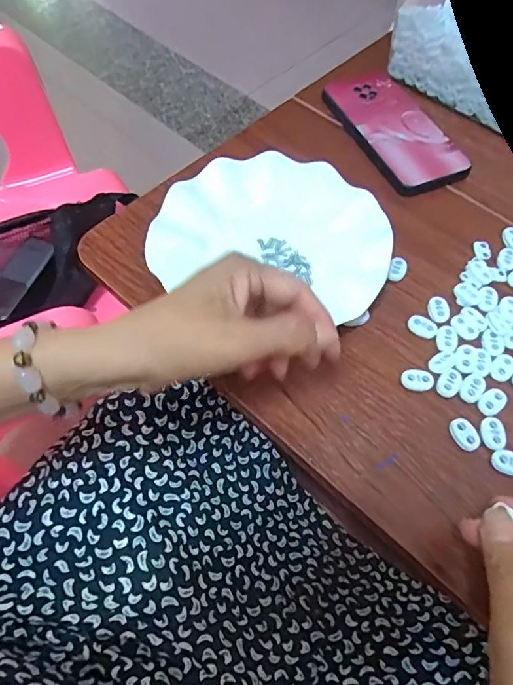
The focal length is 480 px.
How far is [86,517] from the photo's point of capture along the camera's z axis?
1.294 ft

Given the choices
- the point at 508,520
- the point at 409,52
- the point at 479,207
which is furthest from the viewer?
the point at 409,52

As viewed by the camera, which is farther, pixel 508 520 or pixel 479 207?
pixel 479 207

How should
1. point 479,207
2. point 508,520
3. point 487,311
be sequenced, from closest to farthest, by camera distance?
point 508,520
point 487,311
point 479,207

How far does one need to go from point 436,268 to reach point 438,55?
25.1cm

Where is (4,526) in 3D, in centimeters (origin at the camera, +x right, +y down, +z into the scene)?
(-20.0, 14.7, 38.6)

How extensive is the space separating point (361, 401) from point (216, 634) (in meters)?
0.217

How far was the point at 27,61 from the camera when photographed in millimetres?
646

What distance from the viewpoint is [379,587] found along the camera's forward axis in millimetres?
460

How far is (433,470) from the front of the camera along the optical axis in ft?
1.075

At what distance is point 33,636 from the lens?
36.2cm

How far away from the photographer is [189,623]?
1.234ft

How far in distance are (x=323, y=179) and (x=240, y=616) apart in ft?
1.247

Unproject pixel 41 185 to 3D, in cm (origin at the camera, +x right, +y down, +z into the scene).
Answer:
(-33.2, -24.3, 74.8)

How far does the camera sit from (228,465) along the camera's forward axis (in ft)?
1.530

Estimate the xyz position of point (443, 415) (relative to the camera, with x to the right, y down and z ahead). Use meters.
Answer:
(0.132, 0.052, 0.342)

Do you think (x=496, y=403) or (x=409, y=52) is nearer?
(x=496, y=403)

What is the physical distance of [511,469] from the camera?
1.049 ft

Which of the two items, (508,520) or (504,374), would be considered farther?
(504,374)

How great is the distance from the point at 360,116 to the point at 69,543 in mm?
475

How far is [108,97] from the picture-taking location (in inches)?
53.20

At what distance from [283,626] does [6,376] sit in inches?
12.58

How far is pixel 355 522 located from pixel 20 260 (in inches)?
24.11
